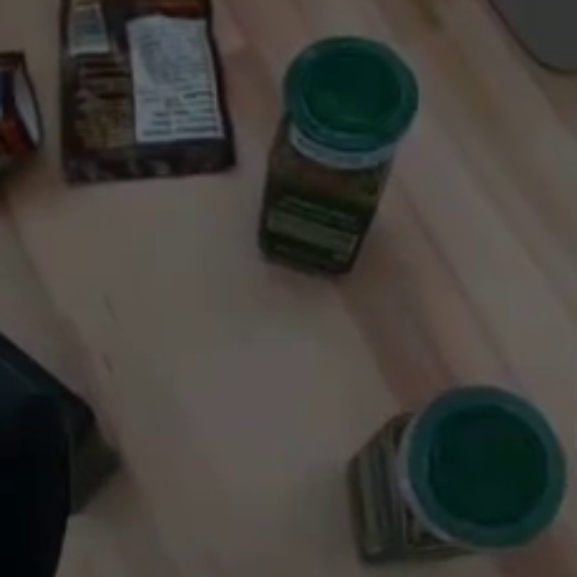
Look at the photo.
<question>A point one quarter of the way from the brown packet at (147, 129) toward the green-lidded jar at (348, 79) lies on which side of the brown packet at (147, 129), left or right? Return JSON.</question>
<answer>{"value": "right"}</answer>
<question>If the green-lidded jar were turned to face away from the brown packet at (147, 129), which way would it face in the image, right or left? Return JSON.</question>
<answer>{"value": "right"}</answer>
